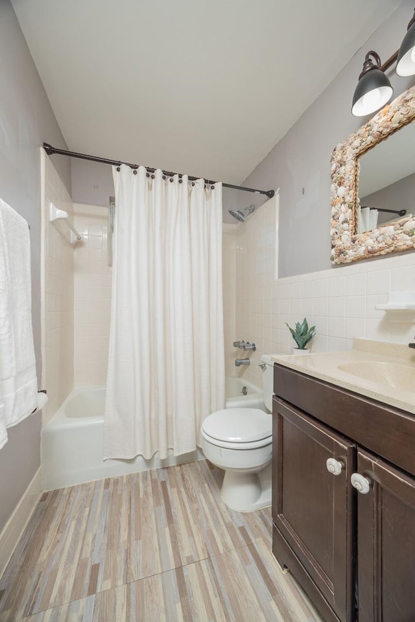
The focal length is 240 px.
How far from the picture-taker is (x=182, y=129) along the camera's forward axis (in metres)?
1.71

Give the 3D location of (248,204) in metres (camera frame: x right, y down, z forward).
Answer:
(0.39, -1.03, 2.33)

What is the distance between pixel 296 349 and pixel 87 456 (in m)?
1.45

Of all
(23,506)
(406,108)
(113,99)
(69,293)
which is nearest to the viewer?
(406,108)

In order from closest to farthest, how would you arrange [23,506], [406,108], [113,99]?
[406,108]
[23,506]
[113,99]

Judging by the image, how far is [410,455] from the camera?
514 millimetres

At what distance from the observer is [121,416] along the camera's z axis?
5.13ft

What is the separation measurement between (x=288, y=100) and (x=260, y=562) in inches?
94.7

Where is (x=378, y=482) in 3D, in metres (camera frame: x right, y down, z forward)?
(0.41, 0.41, 0.58)

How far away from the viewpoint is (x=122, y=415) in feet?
5.13

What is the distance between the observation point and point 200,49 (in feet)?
3.91

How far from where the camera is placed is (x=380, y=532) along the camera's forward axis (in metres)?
0.58

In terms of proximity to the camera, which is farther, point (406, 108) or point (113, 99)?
point (113, 99)

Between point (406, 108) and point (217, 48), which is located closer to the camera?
point (406, 108)

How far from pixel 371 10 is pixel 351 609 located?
2151mm

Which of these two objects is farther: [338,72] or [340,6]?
[338,72]

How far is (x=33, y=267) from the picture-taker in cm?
133

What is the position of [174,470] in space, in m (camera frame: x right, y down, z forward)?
(-0.22, 1.08, 1.63)

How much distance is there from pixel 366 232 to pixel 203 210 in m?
1.05

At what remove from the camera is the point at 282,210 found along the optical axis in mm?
1793

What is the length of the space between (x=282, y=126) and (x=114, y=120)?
3.76 feet

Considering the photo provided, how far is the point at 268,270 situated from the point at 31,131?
172 centimetres

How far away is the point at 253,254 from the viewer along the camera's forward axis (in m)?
2.25
